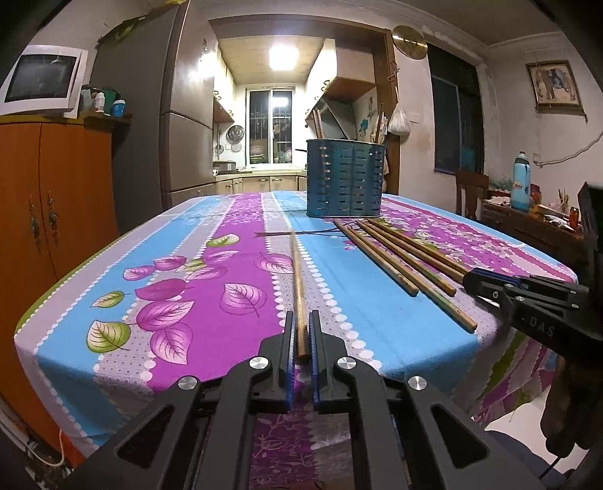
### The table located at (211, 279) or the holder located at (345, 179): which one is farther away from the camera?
the holder

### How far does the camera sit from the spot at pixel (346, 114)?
214.9 cm

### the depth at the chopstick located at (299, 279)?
18.4 cm

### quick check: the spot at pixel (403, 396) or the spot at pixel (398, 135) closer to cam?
the spot at pixel (403, 396)

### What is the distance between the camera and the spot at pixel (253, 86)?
295.7 cm

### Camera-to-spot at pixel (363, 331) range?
12.8 cm

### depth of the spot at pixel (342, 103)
210.4 cm

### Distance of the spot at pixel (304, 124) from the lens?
328.0 cm

